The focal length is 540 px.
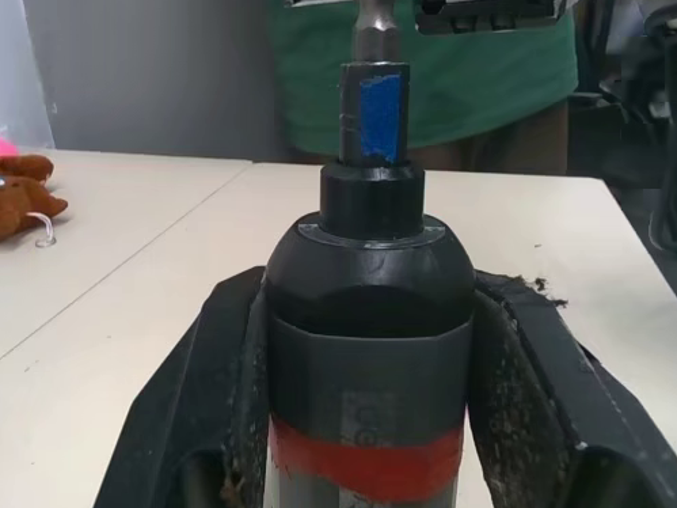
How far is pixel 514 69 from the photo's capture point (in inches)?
25.63

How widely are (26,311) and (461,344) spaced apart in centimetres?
36.5

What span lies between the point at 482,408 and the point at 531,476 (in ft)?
0.053

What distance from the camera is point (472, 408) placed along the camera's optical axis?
0.280ft

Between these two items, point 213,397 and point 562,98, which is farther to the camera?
point 562,98

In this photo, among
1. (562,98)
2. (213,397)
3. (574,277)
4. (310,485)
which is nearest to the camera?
(213,397)

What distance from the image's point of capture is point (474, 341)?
0.271ft

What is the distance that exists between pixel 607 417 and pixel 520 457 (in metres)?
0.013

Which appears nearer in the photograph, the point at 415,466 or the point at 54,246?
the point at 415,466

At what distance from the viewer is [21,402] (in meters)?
0.282

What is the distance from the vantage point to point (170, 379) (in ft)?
0.214

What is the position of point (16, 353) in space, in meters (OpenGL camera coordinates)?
(-0.196, -0.061, -0.320)

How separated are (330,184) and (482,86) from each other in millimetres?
633

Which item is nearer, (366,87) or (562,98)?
(366,87)

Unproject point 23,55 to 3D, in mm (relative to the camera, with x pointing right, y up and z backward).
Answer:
(-482, 305, -786)

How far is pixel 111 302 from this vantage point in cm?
37.0

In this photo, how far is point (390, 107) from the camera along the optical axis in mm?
76

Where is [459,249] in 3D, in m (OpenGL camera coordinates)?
(0.018, 0.001, -0.083)

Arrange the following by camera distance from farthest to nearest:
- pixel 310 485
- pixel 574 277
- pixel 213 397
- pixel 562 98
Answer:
pixel 562 98
pixel 574 277
pixel 310 485
pixel 213 397

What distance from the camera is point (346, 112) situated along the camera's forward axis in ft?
0.255

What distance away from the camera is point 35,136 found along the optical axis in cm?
83.7

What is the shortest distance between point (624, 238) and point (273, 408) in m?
0.421

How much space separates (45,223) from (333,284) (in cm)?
46.7
